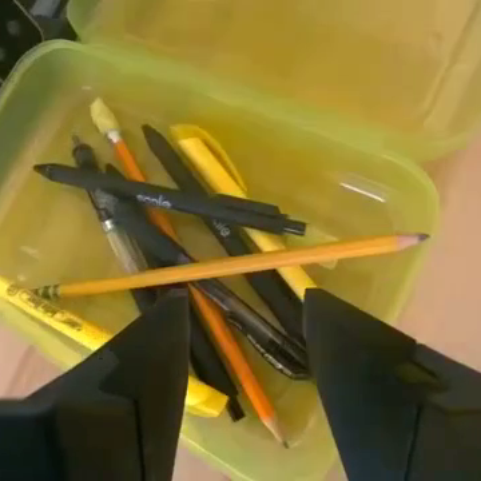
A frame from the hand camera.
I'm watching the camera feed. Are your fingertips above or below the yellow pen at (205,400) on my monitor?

above

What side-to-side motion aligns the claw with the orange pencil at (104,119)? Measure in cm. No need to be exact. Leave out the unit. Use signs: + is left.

+7

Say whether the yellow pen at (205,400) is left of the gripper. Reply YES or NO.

YES

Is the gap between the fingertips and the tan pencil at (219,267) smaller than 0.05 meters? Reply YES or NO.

NO

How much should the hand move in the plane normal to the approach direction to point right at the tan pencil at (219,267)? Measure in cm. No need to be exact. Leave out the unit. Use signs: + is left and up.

(+1, -2)

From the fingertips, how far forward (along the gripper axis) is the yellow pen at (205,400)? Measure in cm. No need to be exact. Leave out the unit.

5

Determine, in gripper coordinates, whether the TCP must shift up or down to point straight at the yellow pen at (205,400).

down

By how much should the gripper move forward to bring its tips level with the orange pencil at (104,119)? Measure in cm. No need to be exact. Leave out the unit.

15

